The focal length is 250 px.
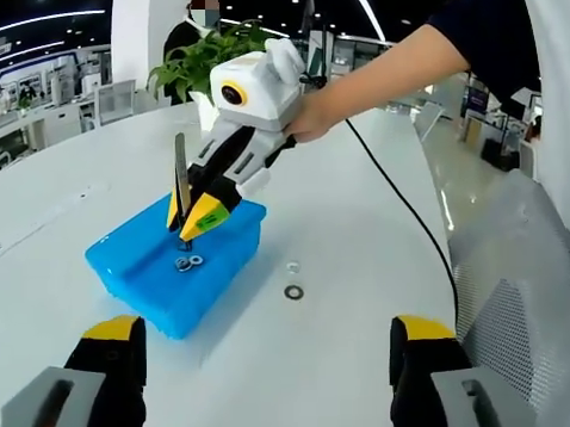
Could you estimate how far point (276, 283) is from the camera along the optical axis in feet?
0.833

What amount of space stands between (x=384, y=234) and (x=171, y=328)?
294mm

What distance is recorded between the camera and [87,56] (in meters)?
3.497

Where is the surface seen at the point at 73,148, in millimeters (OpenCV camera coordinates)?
(-686, -211, 586)

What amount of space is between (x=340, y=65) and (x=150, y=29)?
14.066 feet

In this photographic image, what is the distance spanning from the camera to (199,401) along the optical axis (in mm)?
141

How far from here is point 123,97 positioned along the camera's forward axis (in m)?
1.946

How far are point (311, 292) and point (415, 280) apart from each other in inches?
5.14

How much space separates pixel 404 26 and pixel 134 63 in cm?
533.0

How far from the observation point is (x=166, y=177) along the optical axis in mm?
437

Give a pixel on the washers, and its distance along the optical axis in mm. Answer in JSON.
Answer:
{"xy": [187, 264], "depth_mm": 255}

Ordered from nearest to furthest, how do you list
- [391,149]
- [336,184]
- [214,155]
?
[214,155], [336,184], [391,149]

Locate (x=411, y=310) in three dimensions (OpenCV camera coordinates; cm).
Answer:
(13.6, 10.3, 22.9)

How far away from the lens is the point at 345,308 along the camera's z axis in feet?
0.762

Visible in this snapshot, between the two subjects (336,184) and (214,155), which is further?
(336,184)

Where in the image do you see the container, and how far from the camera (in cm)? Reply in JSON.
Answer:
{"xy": [136, 271], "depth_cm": 23.8}

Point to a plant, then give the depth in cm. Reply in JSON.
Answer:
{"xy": [203, 56], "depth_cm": 54.0}

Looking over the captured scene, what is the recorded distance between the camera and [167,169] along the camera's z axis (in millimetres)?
463

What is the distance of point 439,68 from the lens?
0.214m

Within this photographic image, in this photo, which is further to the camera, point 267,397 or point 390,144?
point 390,144
